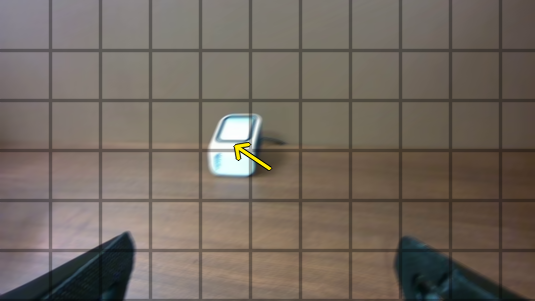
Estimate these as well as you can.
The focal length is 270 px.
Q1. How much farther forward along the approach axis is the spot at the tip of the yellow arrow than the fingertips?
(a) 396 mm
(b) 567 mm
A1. (a)

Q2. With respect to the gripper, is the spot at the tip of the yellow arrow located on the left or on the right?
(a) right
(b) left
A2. (b)

